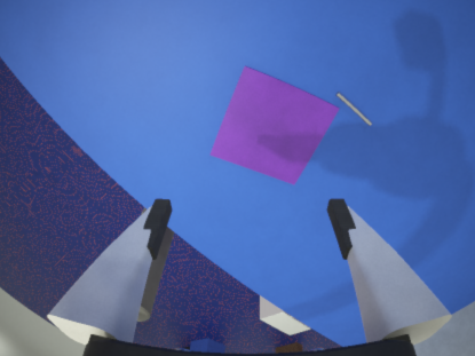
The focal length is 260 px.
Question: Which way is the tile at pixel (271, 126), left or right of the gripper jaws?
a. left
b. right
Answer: b. right

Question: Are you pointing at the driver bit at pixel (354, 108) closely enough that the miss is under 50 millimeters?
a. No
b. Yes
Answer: a. No

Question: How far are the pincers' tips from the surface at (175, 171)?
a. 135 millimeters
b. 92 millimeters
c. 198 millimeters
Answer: a. 135 millimeters

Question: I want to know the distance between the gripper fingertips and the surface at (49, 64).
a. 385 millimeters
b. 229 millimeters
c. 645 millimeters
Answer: b. 229 millimeters

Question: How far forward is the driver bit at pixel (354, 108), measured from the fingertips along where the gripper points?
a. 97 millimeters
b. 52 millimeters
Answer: a. 97 millimeters

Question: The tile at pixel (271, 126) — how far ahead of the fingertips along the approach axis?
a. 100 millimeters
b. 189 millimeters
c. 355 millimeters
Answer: a. 100 millimeters

